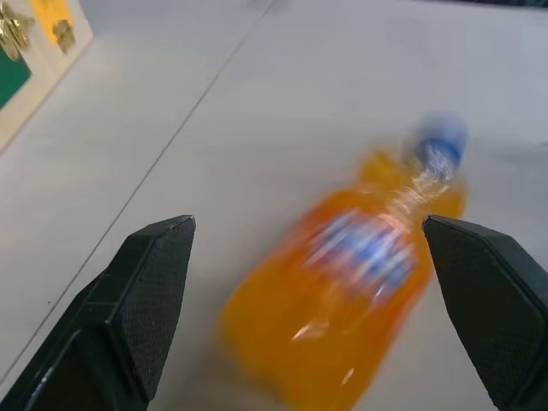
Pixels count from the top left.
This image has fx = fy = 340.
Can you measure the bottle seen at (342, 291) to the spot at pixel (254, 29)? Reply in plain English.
Close to 286 mm.
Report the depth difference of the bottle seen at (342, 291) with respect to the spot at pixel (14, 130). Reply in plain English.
Just about -106 mm.
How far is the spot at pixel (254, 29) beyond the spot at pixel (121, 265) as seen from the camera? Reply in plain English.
I'd say 253 mm.
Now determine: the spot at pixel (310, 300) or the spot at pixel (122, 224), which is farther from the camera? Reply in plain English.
Farther: the spot at pixel (122, 224)
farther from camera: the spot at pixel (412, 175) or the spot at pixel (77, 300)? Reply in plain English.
It would be the spot at pixel (412, 175).
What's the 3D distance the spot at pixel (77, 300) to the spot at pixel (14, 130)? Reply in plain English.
Looks like 229 mm.
